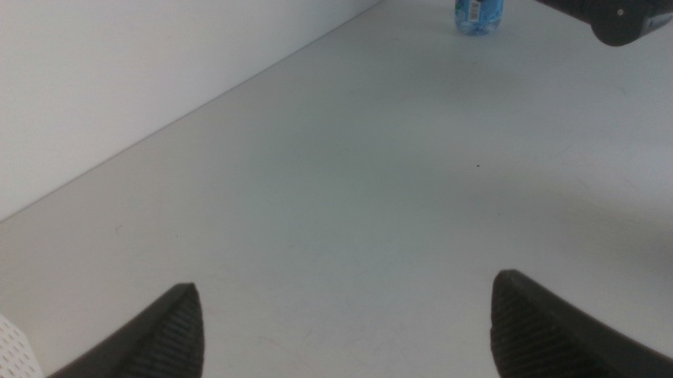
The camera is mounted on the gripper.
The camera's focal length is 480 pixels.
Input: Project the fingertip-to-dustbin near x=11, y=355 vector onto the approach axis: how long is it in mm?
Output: around 244 millimetres
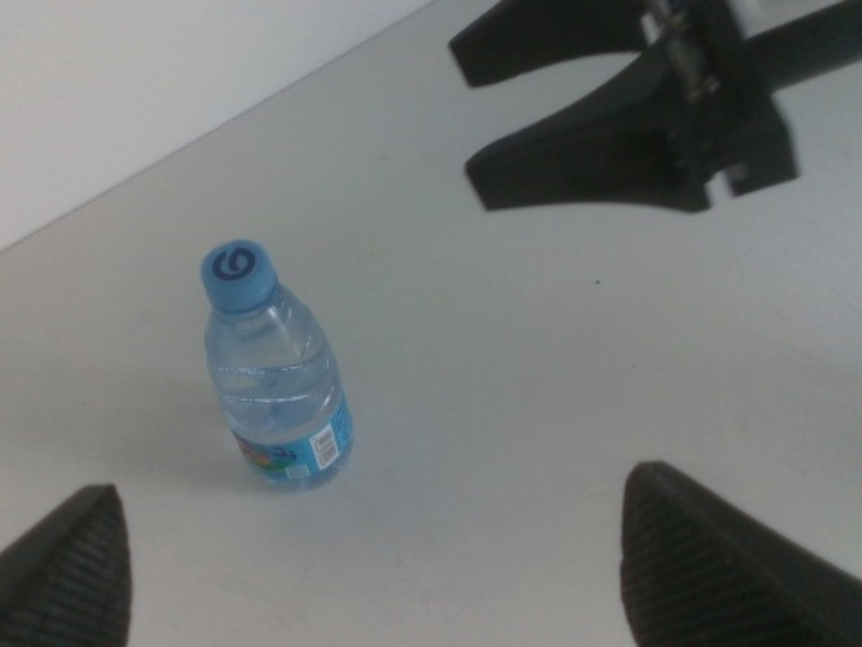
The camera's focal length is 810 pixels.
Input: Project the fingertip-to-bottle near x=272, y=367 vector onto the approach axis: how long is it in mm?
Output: around 243 millimetres
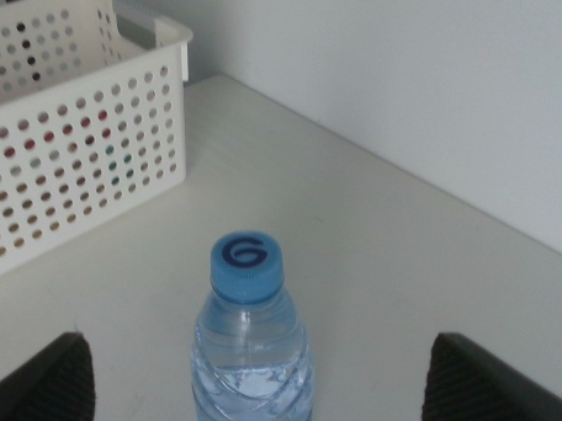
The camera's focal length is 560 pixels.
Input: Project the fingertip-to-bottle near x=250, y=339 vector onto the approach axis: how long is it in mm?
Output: around 104 millimetres
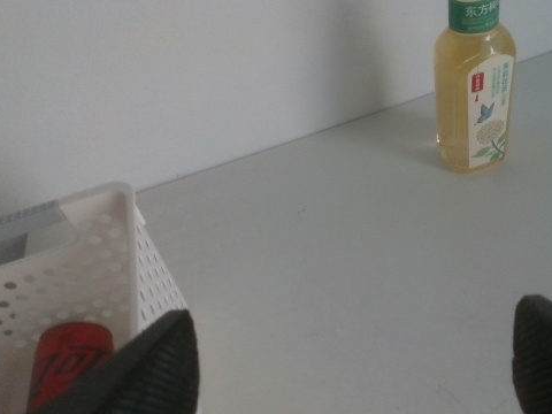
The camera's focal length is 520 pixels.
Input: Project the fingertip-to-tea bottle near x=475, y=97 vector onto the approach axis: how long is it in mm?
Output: around 353 millimetres
